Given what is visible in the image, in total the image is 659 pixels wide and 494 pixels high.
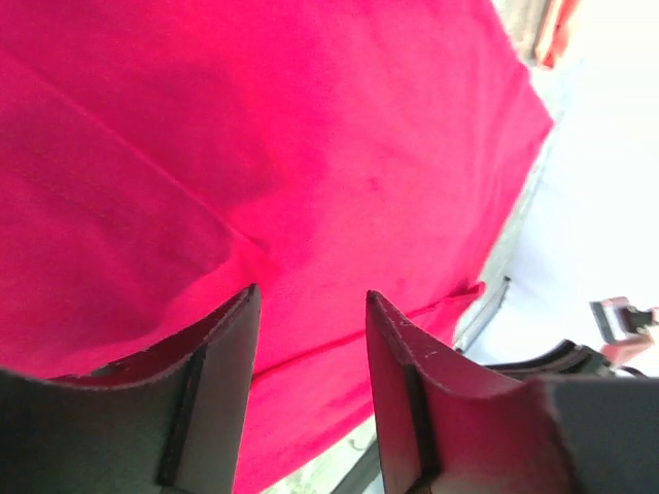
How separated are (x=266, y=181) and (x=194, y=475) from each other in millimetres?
112

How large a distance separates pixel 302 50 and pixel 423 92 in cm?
10.6

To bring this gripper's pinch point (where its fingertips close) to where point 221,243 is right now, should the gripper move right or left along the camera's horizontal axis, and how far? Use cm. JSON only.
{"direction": "left", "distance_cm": 3.7}

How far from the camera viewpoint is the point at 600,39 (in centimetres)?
38.9

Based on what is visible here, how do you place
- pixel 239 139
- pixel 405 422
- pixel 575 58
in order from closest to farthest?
pixel 405 422, pixel 239 139, pixel 575 58

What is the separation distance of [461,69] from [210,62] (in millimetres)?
185

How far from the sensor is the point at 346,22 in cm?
15.8

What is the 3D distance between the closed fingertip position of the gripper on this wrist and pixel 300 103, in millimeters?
77

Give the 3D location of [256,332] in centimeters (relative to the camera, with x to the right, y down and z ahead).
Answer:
(-2.5, 2.9, 14.0)

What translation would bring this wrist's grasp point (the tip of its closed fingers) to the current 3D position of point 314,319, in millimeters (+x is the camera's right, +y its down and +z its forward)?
(-2, 25, 96)

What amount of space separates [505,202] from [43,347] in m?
0.468

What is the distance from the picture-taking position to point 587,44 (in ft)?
1.187

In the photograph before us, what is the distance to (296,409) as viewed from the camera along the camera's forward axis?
277mm

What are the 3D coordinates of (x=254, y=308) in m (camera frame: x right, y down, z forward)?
(-0.025, 0.020, 0.138)

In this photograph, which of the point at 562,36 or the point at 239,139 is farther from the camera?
the point at 562,36

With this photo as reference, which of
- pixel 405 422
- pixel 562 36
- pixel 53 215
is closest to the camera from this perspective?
pixel 405 422

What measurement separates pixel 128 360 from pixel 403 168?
20.4 cm

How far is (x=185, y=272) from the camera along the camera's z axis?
15.3cm

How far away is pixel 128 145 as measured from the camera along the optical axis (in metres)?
0.117

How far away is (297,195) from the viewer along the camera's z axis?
7.23 inches

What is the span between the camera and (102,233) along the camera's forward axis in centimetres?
12.2

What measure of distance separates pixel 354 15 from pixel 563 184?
547 mm

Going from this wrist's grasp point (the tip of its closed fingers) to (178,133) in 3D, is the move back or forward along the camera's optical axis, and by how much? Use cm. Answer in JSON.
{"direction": "back", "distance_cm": 2.2}

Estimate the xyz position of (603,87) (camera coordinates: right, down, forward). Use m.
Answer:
(0.349, -0.205, 0.504)

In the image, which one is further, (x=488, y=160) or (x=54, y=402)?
(x=488, y=160)

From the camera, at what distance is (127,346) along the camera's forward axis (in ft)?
0.481

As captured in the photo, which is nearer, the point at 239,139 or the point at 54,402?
the point at 54,402
